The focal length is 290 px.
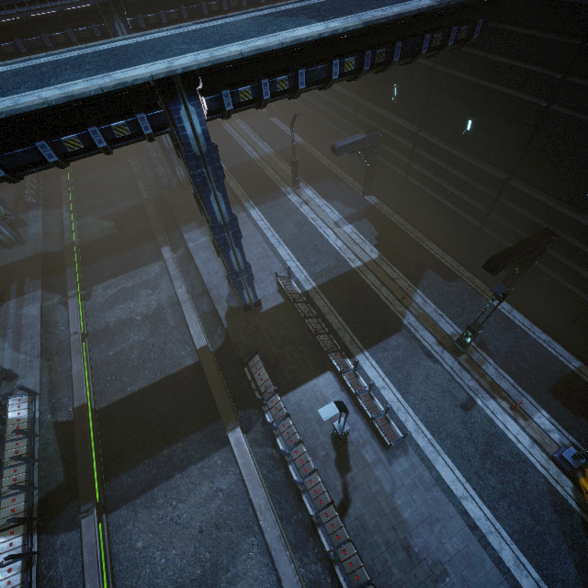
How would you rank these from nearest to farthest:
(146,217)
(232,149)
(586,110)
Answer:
(586,110) < (146,217) < (232,149)

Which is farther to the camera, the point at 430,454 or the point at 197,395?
the point at 197,395

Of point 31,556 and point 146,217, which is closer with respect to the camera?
point 31,556

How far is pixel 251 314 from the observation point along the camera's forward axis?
17.5m

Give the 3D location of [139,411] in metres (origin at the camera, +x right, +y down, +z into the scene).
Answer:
(-8.23, 6.23, 15.62)

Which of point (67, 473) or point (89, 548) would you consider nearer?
point (89, 548)

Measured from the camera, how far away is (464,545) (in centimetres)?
1070

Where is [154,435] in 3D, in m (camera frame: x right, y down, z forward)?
(-7.03, 7.12, 14.84)

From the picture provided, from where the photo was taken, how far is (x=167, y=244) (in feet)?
73.2

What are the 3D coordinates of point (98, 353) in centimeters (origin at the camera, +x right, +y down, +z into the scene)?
(-1190, 361, 1792)

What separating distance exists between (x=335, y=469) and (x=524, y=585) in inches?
275

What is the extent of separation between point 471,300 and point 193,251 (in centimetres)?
1829

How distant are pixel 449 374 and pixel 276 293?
34.0 ft

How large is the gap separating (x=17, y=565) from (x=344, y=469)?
505 inches

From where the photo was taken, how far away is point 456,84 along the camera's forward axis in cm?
1402

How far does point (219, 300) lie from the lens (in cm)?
1827

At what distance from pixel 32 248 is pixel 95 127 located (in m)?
20.7

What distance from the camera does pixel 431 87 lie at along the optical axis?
50.7ft

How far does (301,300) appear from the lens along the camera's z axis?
56.9 ft

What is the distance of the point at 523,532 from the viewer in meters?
10.8

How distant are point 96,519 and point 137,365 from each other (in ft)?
23.9

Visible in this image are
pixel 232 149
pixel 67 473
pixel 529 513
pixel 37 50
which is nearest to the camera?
pixel 529 513

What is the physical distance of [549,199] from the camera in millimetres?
12727
